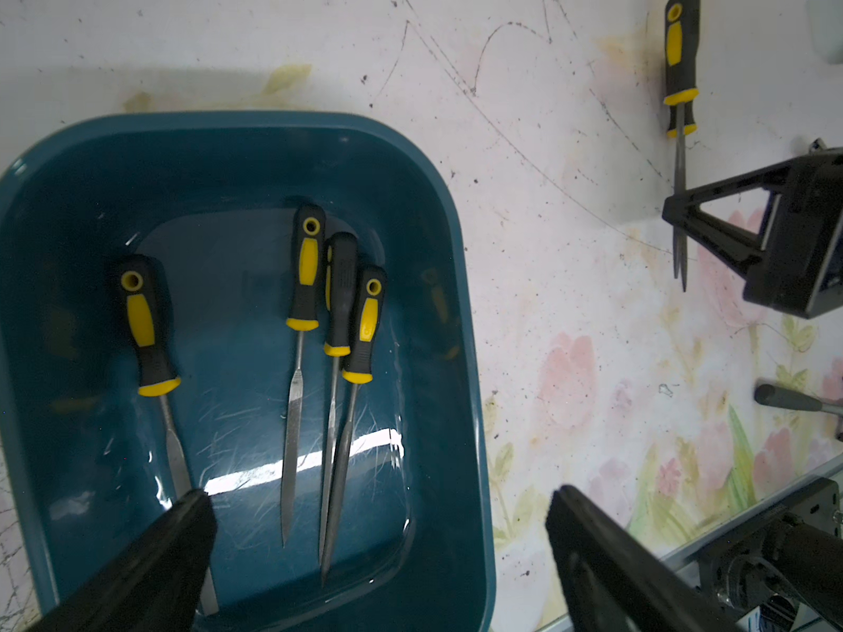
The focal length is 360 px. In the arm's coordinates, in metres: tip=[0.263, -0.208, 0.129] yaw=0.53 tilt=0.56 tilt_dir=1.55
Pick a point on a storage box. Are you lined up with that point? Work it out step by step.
Storage box: at (469, 383)
Going straight down, the gripper lands at: (320, 402)
Error right in the picture ~ 0.056 m
Error up in the picture ~ 0.019 m
Picture right, in the arm's axes = (cos(yaw), sin(yaw)) = (cos(0.53), sin(0.53)) = (0.863, 0.506)
Picture up, in the arm's axes = (-sin(yaw), cos(yaw)) = (-0.506, 0.863)
Move = error right * picture right + error up * picture up = 0.056 * (0.863, 0.506) + 0.019 * (-0.506, 0.863) = (0.039, 0.045) m
Target = tip + move = (0.263, -0.208) + (0.039, 0.045) = (0.302, -0.163) m
Length of the move = sqrt(0.039**2 + 0.045**2) = 0.060 m
Lined up (within 0.02 m)? 0.060 >= 0.02, so no
